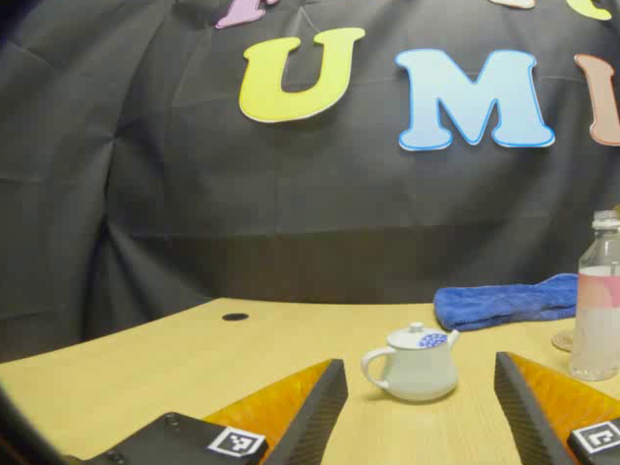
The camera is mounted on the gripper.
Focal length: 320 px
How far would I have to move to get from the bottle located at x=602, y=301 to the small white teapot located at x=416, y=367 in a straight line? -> 20.1 cm or so.
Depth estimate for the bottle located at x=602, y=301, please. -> Close to 19.2 cm.
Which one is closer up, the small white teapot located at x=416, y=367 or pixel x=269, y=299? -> The small white teapot located at x=416, y=367 is closer to the camera.
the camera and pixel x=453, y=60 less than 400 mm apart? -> nope
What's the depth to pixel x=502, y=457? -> 14.5 cm, roughly.
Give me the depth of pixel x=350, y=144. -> 71.1 cm.
